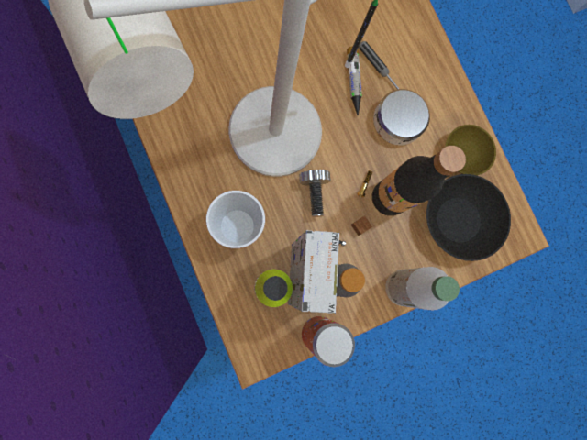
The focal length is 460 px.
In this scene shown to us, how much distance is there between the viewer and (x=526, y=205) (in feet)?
2.48

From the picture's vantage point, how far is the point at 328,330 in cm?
56.5

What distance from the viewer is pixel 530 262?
1.74m

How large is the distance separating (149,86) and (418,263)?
1.635 feet

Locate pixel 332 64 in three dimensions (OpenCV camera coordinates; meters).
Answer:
(0.065, -0.258, 0.759)

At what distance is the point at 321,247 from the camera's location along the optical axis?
524 mm

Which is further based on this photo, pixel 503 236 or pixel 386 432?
pixel 386 432

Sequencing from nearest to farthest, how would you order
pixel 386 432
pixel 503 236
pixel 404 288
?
pixel 404 288 < pixel 503 236 < pixel 386 432

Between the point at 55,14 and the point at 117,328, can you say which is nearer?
the point at 55,14

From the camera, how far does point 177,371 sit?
1.01 meters

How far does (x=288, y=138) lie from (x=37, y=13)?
0.81 meters

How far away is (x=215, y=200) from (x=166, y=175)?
0.420 ft

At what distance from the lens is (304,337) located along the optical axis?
65.7cm

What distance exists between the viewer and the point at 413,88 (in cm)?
76.7

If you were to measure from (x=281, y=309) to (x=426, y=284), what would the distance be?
22.7 cm

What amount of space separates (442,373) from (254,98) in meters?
1.33

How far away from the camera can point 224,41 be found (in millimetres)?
747

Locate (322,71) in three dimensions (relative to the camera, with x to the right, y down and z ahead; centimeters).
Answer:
(4.8, -24.4, 75.6)

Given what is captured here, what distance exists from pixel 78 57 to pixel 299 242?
1.089 ft

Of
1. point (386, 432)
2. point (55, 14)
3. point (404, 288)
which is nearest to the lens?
point (55, 14)

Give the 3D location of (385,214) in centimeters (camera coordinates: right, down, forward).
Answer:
(14.7, -0.8, 73.0)

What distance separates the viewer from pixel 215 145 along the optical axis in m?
0.72
